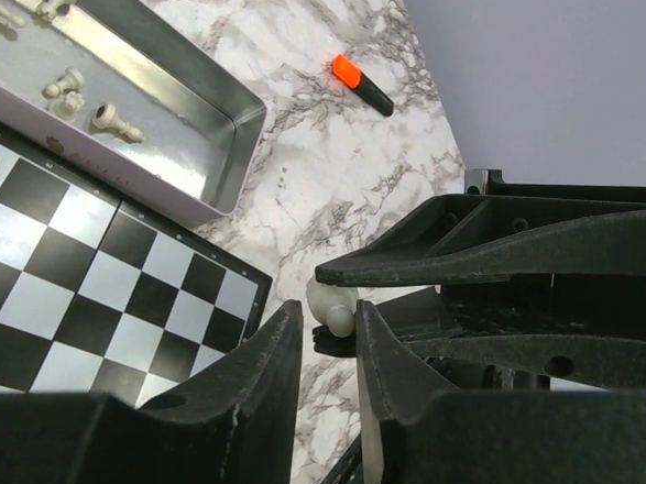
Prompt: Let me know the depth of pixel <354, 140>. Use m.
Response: 0.568

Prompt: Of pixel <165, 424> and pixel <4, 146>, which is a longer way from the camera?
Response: pixel <4, 146>

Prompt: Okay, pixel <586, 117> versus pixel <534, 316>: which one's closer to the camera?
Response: pixel <534, 316>

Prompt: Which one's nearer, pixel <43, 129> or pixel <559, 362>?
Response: pixel <559, 362>

